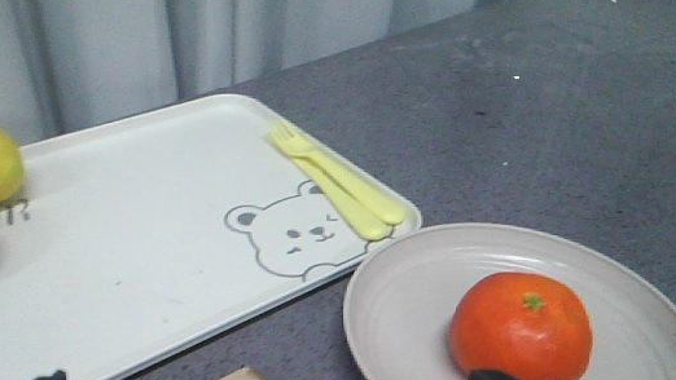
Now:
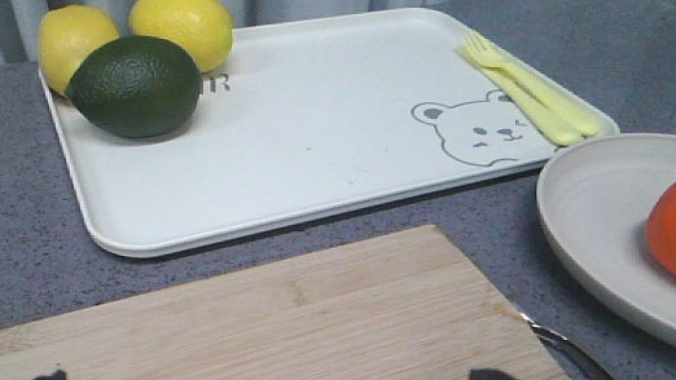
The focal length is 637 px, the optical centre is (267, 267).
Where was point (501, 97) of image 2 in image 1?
[312, 189]
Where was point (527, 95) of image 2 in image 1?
[336, 185]
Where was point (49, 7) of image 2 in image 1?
out of view
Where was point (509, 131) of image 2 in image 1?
[321, 229]
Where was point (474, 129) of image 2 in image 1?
[288, 233]
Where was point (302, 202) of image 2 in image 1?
[112, 355]
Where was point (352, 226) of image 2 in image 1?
[169, 375]
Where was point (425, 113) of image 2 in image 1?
[238, 219]
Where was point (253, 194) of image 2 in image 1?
[57, 354]
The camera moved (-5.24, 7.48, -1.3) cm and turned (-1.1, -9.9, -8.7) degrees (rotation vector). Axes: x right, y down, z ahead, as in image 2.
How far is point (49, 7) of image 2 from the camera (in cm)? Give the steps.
Match in image 1: out of view, so can't triangulate
Depth by eye ≈ 52.8 cm
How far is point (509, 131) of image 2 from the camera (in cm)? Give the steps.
Match in image 1: (321, 229)
Lens distortion: small
Corrected for the turn = (321, 229) rotated by (1.1, 9.9, 8.7) degrees = (441, 233)
Parallax in y = 233 − 131 = 102 px
Pixels from centre = 233 − 267 = -34 px
Depth = (focal length × move down − pixels from centre × move ahead) ÷ parallax = (637 × 7.48 − (-34) × (-1.3)) ÷ 102 = (4764.76 − 44.2) ÷ 102 = 4720.56 ÷ 102 = 46.3 cm
